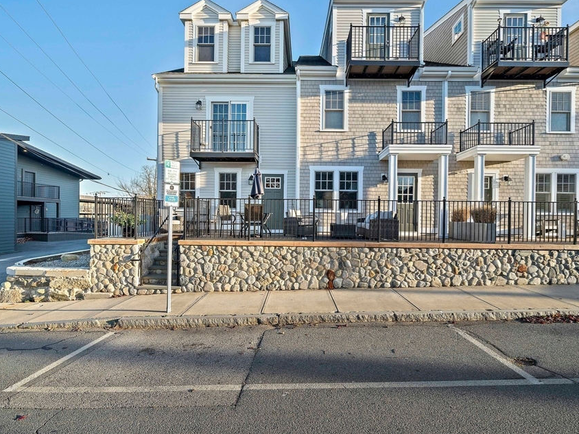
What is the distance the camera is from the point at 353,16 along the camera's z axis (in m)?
13.6

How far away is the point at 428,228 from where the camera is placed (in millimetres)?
12632

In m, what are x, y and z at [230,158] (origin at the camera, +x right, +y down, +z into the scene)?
(-2.27, -2.25, 13.30)

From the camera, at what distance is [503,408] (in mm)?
3230

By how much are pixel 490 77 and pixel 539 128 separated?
2.78 meters

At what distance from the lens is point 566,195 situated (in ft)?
43.3

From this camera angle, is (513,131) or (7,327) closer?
(7,327)

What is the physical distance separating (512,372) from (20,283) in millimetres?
10381

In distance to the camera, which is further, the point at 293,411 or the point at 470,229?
the point at 470,229

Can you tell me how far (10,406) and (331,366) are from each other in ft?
11.3

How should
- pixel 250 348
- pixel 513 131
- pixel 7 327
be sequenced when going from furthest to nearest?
1. pixel 513 131
2. pixel 7 327
3. pixel 250 348

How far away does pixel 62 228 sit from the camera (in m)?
28.1

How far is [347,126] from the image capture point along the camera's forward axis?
13436 mm

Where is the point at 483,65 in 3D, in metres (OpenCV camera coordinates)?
(7.57, -5.92, 13.22)

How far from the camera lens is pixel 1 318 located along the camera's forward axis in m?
7.01

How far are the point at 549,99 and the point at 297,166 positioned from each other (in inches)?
403

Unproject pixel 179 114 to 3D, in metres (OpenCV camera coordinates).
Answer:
(-4.36, -4.09, 13.80)

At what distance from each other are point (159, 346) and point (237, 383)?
1.89m

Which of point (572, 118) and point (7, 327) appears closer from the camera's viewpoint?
point (7, 327)

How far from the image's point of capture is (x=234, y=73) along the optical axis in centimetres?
1382

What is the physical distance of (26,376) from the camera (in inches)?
171

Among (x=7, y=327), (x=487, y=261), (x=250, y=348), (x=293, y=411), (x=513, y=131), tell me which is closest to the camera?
(x=293, y=411)

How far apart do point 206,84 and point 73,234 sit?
21.1 metres
